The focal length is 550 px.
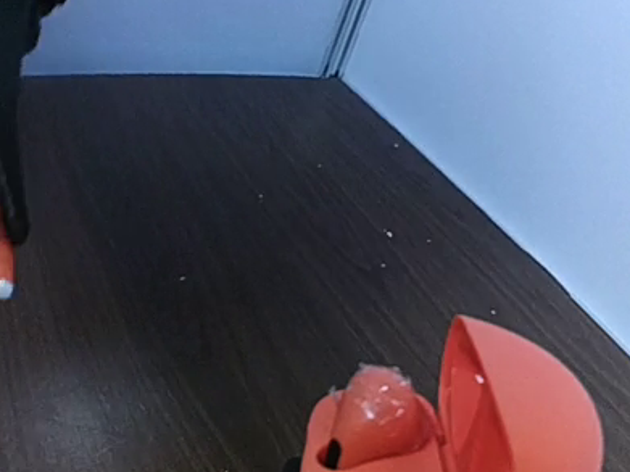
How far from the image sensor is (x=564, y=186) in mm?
610

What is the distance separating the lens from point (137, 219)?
1.565 feet

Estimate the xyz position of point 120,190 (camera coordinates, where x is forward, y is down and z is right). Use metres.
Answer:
(0.498, -0.040, -0.186)

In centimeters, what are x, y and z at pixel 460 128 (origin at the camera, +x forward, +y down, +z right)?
(73.1, -14.9, 20.1)

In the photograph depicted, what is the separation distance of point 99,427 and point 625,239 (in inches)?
21.91

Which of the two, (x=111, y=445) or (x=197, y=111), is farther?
(x=197, y=111)

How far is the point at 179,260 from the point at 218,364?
0.11 m

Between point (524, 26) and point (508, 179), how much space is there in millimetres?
200

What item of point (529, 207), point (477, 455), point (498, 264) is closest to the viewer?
point (477, 455)

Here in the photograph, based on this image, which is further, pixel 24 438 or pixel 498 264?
pixel 498 264

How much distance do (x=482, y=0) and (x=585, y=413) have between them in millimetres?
718

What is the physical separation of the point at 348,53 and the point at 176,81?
0.33 m

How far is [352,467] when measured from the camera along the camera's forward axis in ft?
0.24

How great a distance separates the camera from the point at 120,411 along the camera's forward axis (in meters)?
0.34

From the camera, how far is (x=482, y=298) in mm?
546

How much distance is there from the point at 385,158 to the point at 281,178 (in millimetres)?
176

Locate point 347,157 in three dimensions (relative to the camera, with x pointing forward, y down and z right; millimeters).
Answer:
(684, -99, 40)

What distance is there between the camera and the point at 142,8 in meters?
0.68

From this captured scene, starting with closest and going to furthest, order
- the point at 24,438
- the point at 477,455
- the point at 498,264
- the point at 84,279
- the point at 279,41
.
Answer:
the point at 477,455 → the point at 24,438 → the point at 84,279 → the point at 498,264 → the point at 279,41

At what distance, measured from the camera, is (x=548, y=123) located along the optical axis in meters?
0.62

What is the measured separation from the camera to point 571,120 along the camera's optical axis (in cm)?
59.1

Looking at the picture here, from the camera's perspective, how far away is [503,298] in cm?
55.4

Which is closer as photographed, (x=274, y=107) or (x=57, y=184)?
(x=57, y=184)
